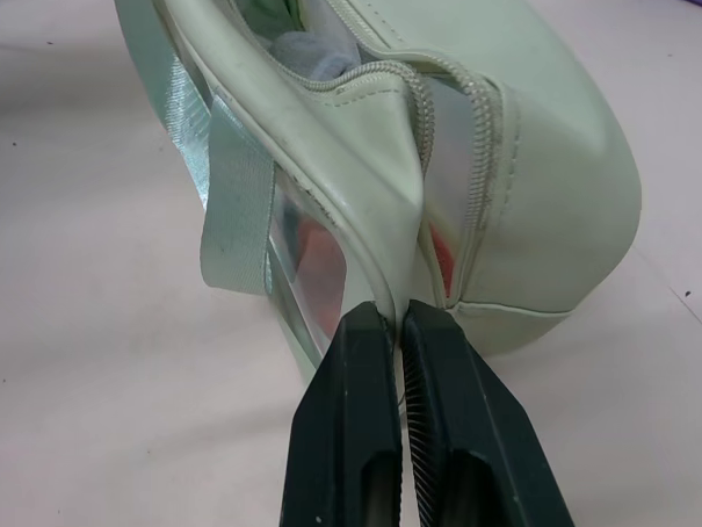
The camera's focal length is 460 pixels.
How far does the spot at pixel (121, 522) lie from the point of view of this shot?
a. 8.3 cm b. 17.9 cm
b
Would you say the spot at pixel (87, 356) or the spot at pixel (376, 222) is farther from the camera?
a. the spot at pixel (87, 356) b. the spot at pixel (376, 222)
a
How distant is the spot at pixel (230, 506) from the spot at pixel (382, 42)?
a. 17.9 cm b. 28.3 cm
a
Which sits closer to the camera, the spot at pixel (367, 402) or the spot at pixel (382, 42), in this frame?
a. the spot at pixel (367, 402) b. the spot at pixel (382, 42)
a
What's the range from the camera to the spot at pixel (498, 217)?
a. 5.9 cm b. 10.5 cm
b
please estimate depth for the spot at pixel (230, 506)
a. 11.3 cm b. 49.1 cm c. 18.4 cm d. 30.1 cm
c
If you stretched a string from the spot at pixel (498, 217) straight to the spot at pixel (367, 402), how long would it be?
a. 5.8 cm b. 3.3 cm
a
